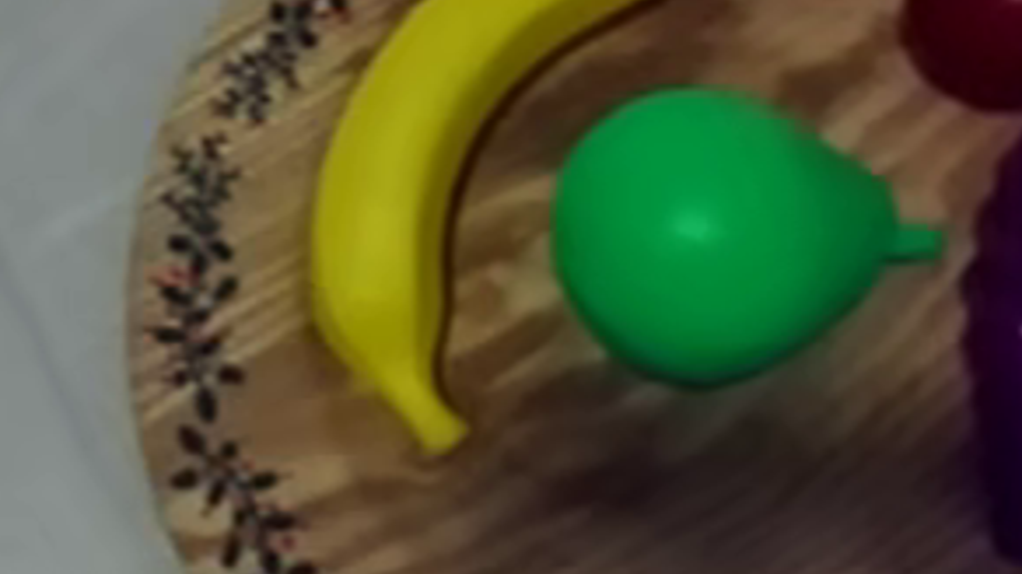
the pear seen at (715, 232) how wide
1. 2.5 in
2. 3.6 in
1
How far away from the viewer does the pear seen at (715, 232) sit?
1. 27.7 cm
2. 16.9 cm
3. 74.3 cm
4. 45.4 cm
1
